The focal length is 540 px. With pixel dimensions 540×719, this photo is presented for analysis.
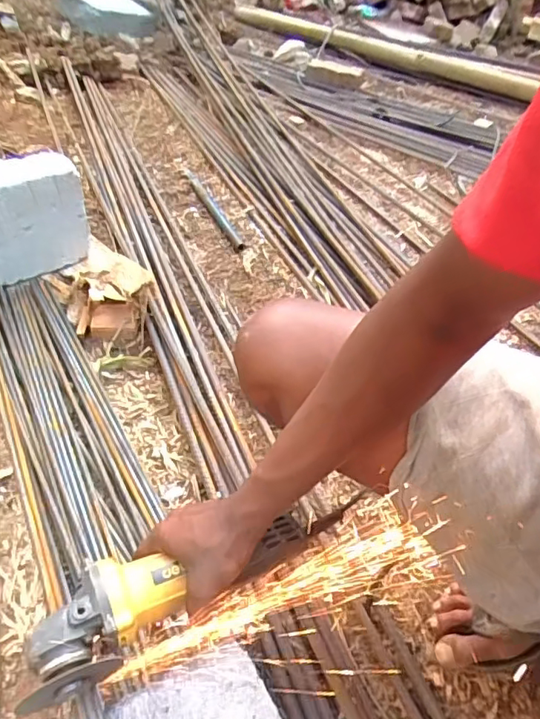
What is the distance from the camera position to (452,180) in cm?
152.8

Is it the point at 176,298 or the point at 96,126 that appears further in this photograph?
the point at 96,126

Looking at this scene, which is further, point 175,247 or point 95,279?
point 175,247

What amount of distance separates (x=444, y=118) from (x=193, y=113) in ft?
2.955

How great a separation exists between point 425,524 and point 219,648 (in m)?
0.234

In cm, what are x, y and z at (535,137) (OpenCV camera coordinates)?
(11.9, -9.9, 24.4)

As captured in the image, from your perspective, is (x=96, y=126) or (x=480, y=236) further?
(x=96, y=126)

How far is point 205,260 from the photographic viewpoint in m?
1.209

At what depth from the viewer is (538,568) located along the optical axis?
1.496 feet

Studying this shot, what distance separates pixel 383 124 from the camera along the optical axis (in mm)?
1871

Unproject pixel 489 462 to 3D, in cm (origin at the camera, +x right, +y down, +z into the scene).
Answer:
(18.6, 8.7, 46.1)

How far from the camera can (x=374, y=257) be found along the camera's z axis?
1.260 m

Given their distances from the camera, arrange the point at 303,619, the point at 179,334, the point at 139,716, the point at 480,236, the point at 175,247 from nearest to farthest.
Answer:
1. the point at 480,236
2. the point at 139,716
3. the point at 303,619
4. the point at 179,334
5. the point at 175,247

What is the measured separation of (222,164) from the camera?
1601mm

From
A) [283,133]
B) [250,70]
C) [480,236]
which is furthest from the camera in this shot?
[250,70]

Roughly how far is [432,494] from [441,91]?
2175mm

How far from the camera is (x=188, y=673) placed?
1.688 ft

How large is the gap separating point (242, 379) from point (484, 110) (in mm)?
1926

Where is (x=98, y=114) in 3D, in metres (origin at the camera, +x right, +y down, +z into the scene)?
(-0.609, -0.870, 1.929)

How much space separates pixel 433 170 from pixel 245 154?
21.95 inches

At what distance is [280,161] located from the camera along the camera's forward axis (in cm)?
158.0

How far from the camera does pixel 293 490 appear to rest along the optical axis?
459 millimetres

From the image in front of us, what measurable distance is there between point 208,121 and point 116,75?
0.659 meters
